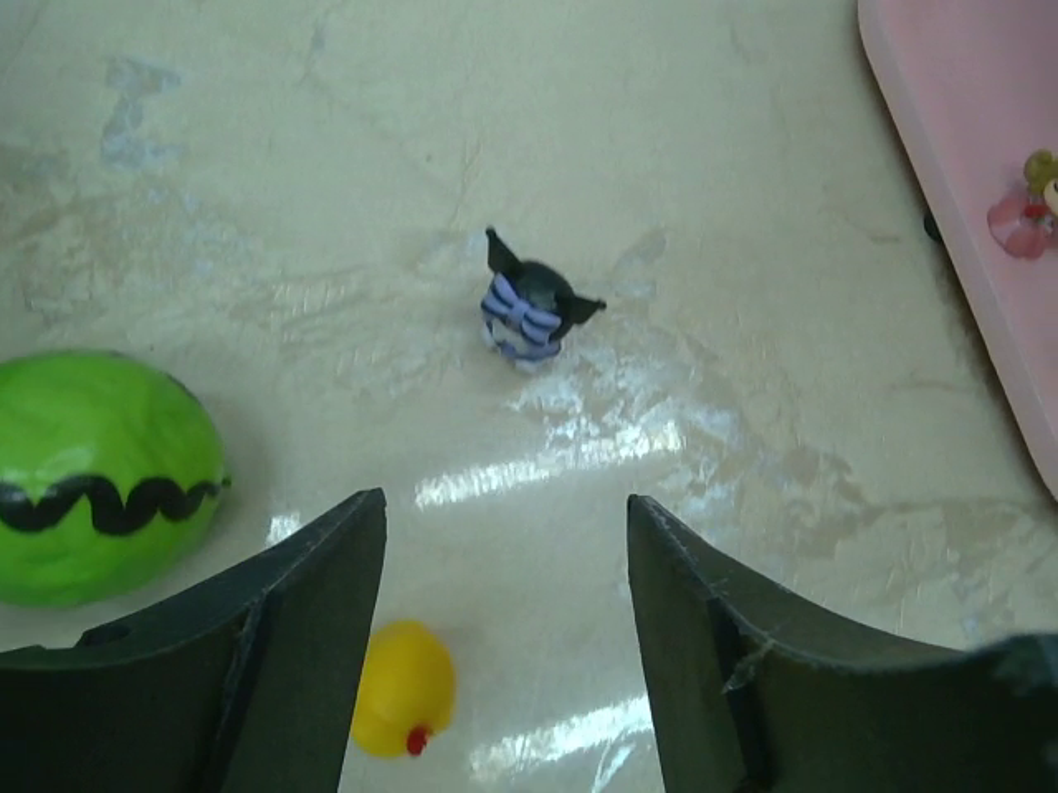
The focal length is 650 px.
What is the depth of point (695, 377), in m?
0.30
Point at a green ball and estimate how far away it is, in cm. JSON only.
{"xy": [98, 471], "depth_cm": 17.6}
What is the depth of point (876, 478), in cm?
29.8
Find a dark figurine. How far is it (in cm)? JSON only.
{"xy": [526, 308], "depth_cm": 23.8}
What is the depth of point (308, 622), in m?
0.10
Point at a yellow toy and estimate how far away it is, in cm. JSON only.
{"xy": [402, 686], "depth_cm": 19.4}
